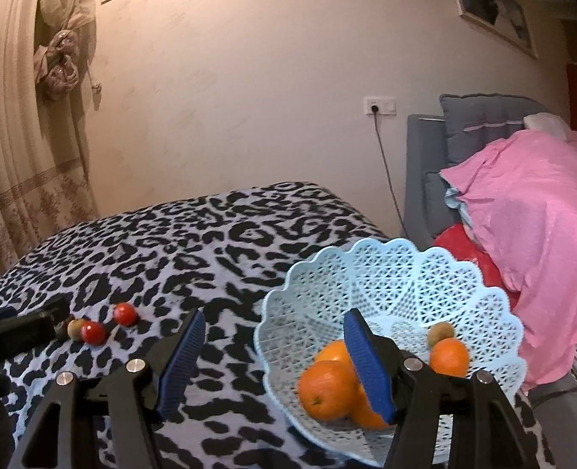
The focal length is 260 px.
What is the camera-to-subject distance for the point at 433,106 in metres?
1.185

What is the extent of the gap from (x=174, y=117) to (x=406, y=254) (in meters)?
1.163

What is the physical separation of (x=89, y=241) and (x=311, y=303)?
0.461m

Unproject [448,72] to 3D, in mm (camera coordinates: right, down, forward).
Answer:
(956, -962, 1099)

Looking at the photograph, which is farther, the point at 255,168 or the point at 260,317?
the point at 255,168

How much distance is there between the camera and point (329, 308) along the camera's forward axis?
0.239m

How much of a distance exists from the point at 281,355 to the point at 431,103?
1534 mm

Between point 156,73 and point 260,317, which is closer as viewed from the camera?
point 260,317

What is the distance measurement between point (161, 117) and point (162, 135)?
92 millimetres

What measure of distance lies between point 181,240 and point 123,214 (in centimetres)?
24.2

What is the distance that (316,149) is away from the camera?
1210 millimetres

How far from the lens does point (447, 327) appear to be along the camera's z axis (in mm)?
188

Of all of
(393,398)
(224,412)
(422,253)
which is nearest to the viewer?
(393,398)

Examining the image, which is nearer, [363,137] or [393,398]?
[393,398]

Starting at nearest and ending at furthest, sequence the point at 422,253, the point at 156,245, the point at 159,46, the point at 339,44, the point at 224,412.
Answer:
1. the point at 224,412
2. the point at 422,253
3. the point at 156,245
4. the point at 159,46
5. the point at 339,44

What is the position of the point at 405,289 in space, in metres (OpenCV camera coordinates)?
(0.121, 0.055, 0.246)

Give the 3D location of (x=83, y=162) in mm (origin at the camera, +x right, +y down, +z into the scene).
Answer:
(-1052, -392, 1012)

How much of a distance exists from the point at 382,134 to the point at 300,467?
54.11 inches

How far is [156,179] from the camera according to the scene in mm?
1148

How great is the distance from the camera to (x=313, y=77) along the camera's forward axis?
3.490ft

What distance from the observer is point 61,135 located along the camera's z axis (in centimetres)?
84.3

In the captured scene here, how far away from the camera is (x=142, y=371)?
0.211 feet

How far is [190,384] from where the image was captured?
0.181 meters
